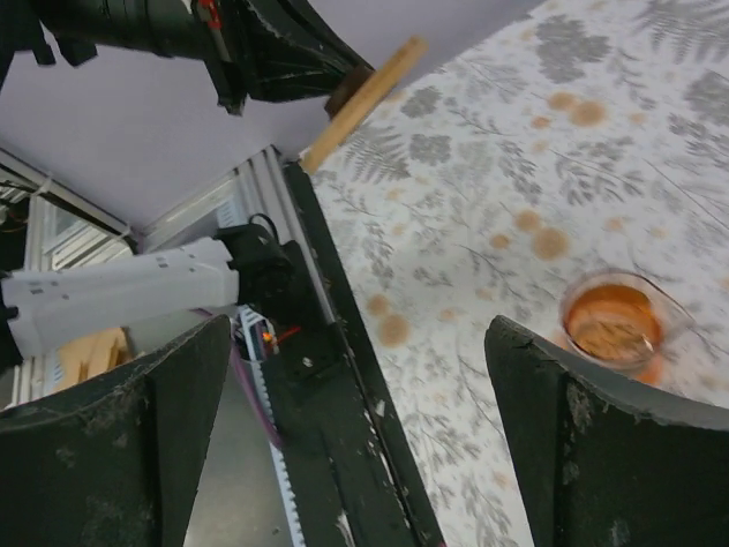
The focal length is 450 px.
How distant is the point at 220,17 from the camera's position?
0.791ft

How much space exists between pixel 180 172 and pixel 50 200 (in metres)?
0.192

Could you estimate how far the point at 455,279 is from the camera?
53.0cm

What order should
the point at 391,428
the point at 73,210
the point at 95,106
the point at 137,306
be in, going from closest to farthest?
1. the point at 137,306
2. the point at 391,428
3. the point at 95,106
4. the point at 73,210

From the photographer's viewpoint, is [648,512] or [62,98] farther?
[62,98]

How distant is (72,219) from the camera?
0.921 m

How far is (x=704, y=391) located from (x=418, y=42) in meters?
0.378

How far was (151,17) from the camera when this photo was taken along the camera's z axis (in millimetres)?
263

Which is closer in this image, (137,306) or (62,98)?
(137,306)

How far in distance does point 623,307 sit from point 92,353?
0.715 metres

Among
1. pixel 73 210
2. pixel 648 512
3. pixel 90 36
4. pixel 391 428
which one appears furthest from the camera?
pixel 73 210

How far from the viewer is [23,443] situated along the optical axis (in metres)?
0.059

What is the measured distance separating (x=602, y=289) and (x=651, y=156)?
0.770ft

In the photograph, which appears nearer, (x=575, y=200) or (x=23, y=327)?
(x=23, y=327)

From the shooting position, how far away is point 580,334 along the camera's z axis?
347 millimetres

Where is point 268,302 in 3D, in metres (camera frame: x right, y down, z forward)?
(-0.109, 0.034, 0.514)

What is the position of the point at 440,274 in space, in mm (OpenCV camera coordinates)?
(90, 1, 542)

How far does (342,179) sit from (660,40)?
0.439 m

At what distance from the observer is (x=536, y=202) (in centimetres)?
53.0

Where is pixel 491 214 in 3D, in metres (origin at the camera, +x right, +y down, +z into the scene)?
(0.154, -0.072, 0.547)

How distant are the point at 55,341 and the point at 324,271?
32.3cm

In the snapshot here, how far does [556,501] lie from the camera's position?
0.098 meters

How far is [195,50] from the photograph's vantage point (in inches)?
10.89
